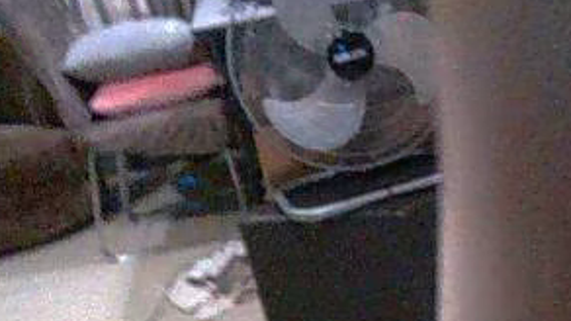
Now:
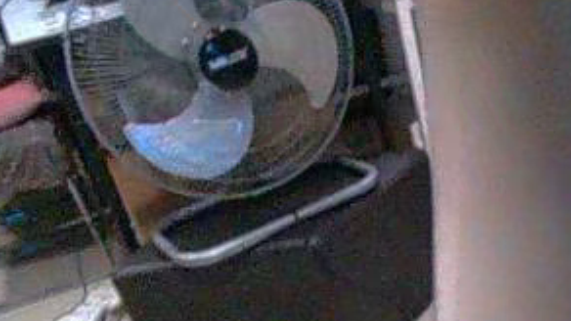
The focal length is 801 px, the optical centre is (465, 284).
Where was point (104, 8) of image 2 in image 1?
[263, 8]
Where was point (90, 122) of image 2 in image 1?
[240, 97]
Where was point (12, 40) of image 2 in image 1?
[194, 28]
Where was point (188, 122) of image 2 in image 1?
[314, 103]
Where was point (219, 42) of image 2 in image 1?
[347, 41]
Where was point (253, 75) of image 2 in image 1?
[368, 70]
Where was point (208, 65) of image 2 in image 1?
[334, 59]
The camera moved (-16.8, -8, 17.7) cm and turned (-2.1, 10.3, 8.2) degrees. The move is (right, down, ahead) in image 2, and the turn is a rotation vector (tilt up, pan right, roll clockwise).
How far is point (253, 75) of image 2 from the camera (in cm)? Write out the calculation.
Match in image 1: (368, 70)
Lens distortion: small
Corrected for the turn = (368, 70) rotated by (2.1, -10.3, -8.2) degrees = (182, 56)
Shift in x = 182 - 253 = -71 px
Pixels from centre = 182 - 465 = -283 px
Depth = (focal length * move right - pixels from centre * move ahead) / shift = (801 * (-16.8) - (-283) * 17.7) / (-71) = (-13456.8 - (-5009.1)) / (-71) = -8447.7 / (-71) = 119.0 cm
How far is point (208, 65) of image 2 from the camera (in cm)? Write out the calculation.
Match in image 1: (334, 59)
Lens distortion: small
Corrected for the turn = (334, 59) rotated by (2.1, -10.3, -8.2) degrees = (142, 48)
Shift in x = 142 - 208 = -66 px
Pixels from centre = 142 - 465 = -323 px
Depth = (focal length * move right - pixels from centre * move ahead) / shift = (801 * (-16.8) - (-323) * 17.7) / (-66) = (-13456.8 - (-5717.1)) / (-66) = -7739.7 / (-66) = 117.3 cm
